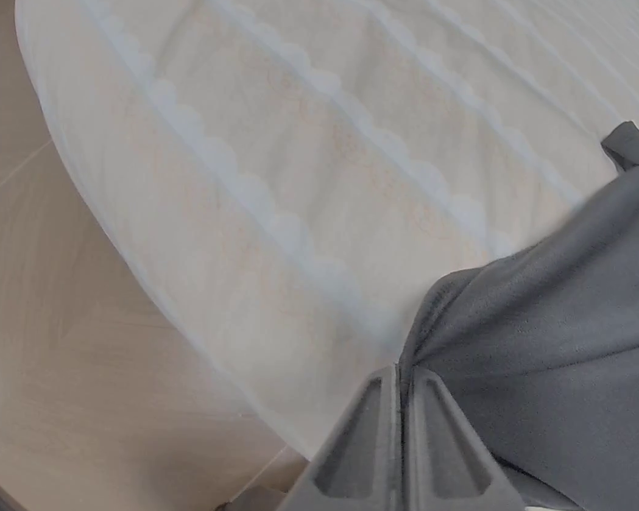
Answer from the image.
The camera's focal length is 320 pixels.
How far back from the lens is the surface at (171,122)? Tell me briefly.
Around 15.9cm.
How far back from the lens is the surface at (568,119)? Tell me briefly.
18.3cm or so.
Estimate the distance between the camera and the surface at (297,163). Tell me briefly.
Somewhere near 15.8cm.
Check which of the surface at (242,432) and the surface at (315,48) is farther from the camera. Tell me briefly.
Farther: the surface at (242,432)
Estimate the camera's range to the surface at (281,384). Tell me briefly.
14.4cm, roughly.
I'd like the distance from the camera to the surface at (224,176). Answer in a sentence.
The surface at (224,176) sits about 15.5cm away.
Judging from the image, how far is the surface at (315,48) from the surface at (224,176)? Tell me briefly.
Approximately 10.2cm.
